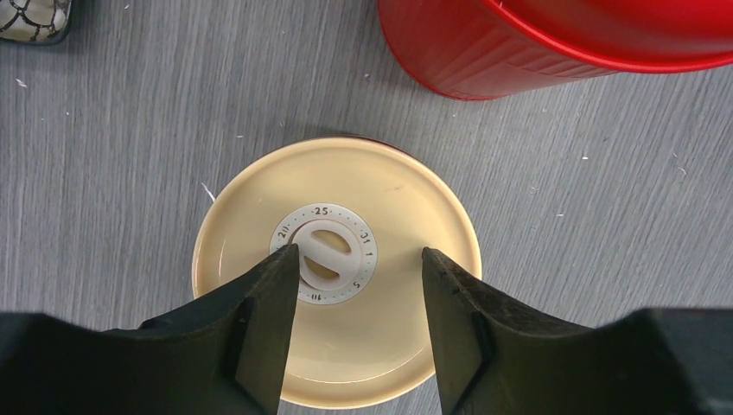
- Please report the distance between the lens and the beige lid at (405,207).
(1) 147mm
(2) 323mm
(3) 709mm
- (1) 147mm
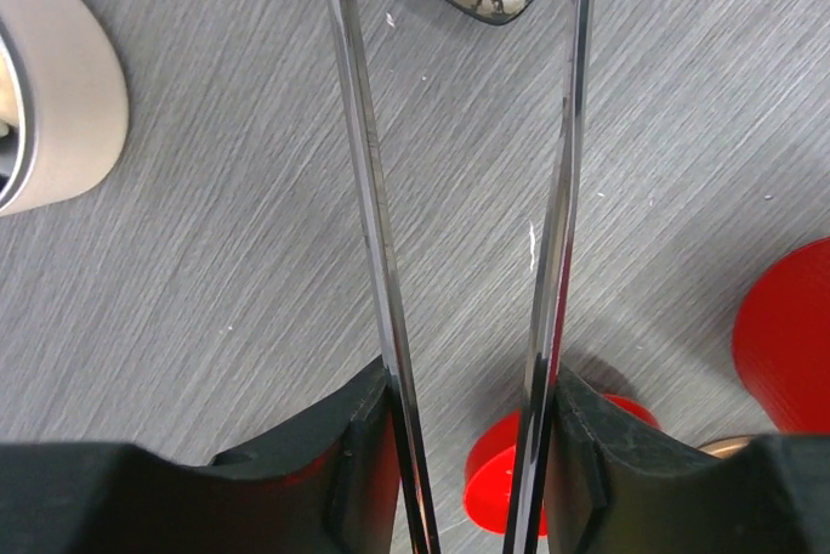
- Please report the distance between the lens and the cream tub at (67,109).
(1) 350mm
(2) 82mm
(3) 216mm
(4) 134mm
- (3) 216mm
